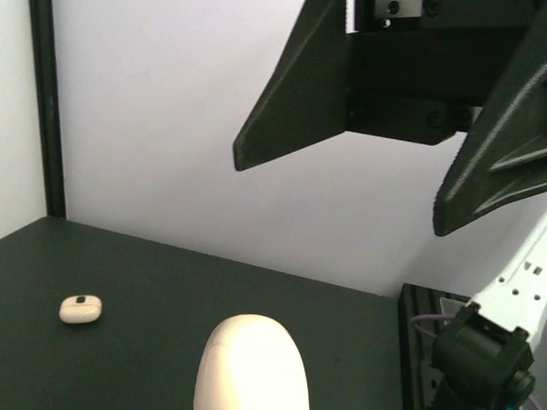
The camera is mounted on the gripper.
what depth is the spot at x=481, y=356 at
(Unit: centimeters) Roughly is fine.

Around 41 cm

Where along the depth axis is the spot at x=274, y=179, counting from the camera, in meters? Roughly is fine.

Around 0.77 m

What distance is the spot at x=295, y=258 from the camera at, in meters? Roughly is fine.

Around 0.82 m

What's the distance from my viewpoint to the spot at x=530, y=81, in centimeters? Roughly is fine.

Around 12 cm

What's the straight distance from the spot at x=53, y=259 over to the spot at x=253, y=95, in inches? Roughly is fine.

Around 18 in

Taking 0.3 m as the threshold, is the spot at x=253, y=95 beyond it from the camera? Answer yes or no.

Yes

